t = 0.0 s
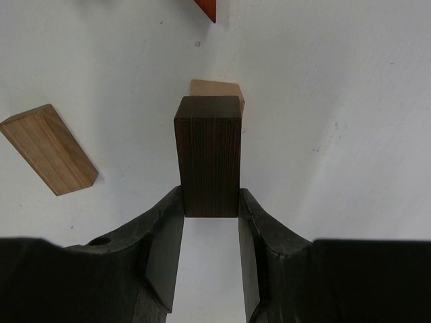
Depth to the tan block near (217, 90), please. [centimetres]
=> I'd estimate 15.9 cm.
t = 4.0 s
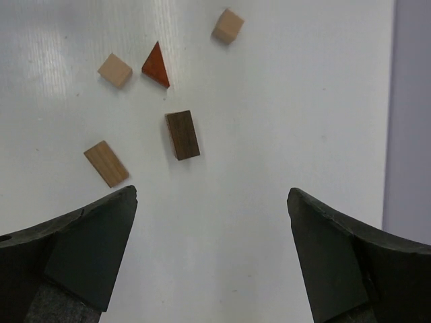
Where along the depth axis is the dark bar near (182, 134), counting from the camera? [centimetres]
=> The camera is 33.5 cm from the dark bar near (182, 134).
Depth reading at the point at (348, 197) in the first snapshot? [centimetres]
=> About 22.6 cm from the camera.
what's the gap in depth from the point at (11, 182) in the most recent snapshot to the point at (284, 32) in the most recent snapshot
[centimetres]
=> By about 7.2 cm.
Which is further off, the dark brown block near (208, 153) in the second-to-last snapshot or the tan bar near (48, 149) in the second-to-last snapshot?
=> The tan bar is farther.
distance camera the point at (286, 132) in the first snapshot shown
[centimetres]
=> Roughly 18.7 cm from the viewpoint.
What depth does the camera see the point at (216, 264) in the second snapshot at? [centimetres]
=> 44.1 cm from the camera.
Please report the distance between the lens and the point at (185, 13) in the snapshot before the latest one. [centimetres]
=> Its depth is about 14.3 cm.
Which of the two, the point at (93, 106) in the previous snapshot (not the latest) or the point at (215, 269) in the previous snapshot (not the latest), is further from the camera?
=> It's the point at (215, 269) in the previous snapshot (not the latest).
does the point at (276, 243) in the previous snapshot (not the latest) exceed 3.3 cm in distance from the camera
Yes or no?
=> Yes.
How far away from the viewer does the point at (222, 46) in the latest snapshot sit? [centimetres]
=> The point at (222, 46) in the latest snapshot sits about 38.7 cm away.
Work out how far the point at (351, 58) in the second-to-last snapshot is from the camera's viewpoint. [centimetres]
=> Depth: 16.2 cm.
